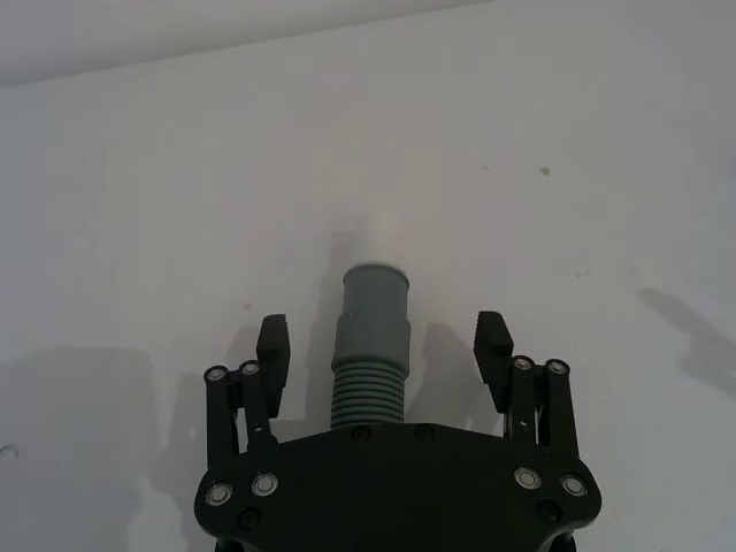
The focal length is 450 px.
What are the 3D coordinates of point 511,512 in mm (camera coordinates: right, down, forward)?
(30, 48, 92)

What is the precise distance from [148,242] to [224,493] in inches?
6.25

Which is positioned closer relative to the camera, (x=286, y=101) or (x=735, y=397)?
(x=735, y=397)

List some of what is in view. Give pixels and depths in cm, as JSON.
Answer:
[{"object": "elbow", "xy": [370, 373], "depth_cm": 14.7}]

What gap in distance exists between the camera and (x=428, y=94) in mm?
269

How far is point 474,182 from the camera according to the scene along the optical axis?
0.234 m

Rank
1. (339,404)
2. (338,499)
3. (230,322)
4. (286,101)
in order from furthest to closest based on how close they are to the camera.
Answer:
(286,101), (230,322), (339,404), (338,499)

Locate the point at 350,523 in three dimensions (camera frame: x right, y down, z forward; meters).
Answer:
(-0.003, 0.048, 0.089)

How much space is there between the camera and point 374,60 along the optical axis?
28.5 cm

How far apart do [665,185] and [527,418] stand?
19.4 centimetres

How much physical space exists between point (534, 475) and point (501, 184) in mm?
167

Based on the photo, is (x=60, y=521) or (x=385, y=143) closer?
(x=60, y=521)

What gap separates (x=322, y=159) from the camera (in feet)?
0.801

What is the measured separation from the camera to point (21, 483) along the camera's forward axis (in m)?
0.161

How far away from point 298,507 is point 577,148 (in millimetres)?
245

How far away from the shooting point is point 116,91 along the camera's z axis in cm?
28.3

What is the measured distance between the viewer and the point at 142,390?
180mm

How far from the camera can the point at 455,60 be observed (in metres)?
0.289
